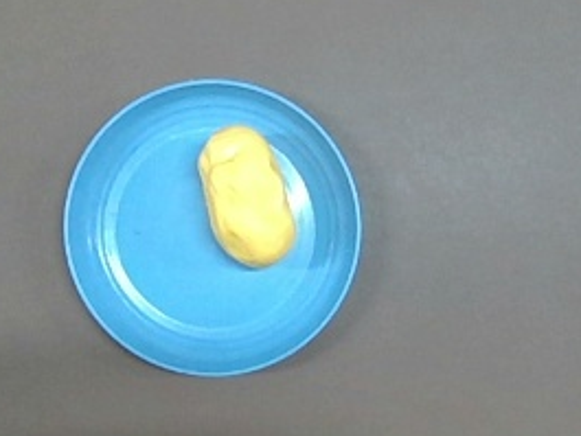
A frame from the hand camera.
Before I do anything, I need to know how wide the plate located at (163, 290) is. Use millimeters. 197 millimeters
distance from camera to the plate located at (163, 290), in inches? 22.8 inches
